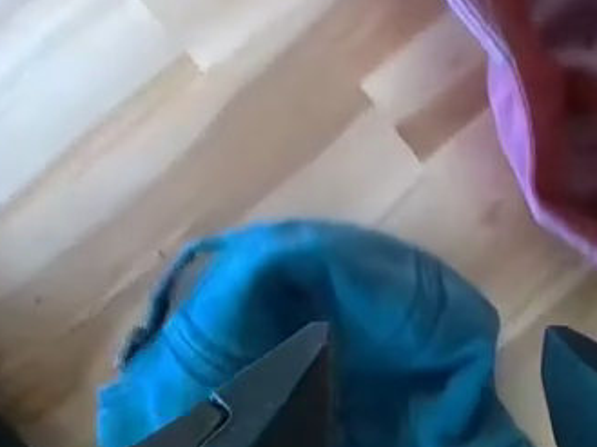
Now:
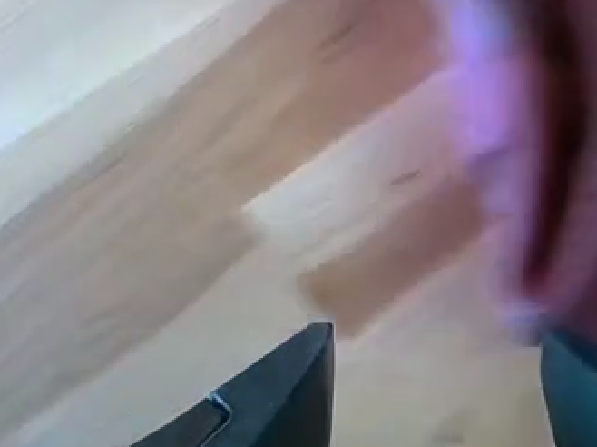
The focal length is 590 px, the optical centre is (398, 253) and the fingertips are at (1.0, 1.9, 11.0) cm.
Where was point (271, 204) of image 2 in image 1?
[375, 80]
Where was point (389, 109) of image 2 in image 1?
[442, 20]
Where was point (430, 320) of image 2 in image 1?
[473, 149]
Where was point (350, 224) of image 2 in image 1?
[421, 92]
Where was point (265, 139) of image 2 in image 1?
[370, 41]
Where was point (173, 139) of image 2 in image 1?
[317, 44]
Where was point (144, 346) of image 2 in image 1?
[310, 164]
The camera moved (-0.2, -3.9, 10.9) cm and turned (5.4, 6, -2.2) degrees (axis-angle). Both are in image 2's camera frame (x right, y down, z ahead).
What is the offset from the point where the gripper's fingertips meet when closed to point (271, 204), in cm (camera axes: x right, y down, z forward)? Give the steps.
In image 1: (375, 80)
Lens distortion: small
Without the rotation = (375, 80) rotated by (-5.4, -6, 2.2) degrees = (319, 136)
Parallax in y = 136 − 204 = -68 px
Pixels from centre = 136 − 253 = -117 px
Depth = (focal length × move down − pixels from centre × move ahead) ÷ parallax = (590 × (-3.9) − (-117) × 10.9) ÷ (-68) = (-2301 − (-1275.3)) ÷ (-68) = -1025.7 ÷ (-68) = 15.1 cm
Right of the camera = (x − centre x) × depth ÷ focal length = (271 − 398) × 15.1 ÷ 590 = -3.3 cm
Down from the camera = (y − centre y) × depth ÷ focal length = (204 − 253) × 15.1 ÷ 590 = -1.3 cm
Offset = (right, down, depth) − fingertips = (-3.3, -1.3, 15.1) − (1.0, 1.9, 11.0) = (-4.3, -3.2, 4.1) cm
Between the fingers? no
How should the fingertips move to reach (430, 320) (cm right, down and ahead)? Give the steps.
In image 1: (473, 149)
Lens distortion: small
Without the rotation = (473, 149) rotated by (-5.4, -6, 2.2) degrees = (413, 208)
Parallax in y = 208 − 320 = -112 px
Pixels from centre = 208 − 253 = -45 px
Depth = (focal length × move down − pixels from centre × move ahead) ÷ parallax = (590 × (-3.9) − (-45) × 10.9) ÷ (-112) = (-2301 − (-490.5)) ÷ (-112) = -1810.5 ÷ (-112) = 16.2 cm
Right of the camera = (x − centre x) × depth ÷ focal length = (430 − 398) × 16.2 ÷ 590 = 0.9 cm
Down from the camera = (y − centre y) × depth ÷ focal length = (320 − 253) × 16.2 ÷ 590 = 1.8 cm
Offset = (right, down, depth) − fingertips = (0.9, 1.8, 16.2) − (1.0, 1.9, 11.0) = (-0.1, -0.1, 5.2) cm
Between the fingers? no
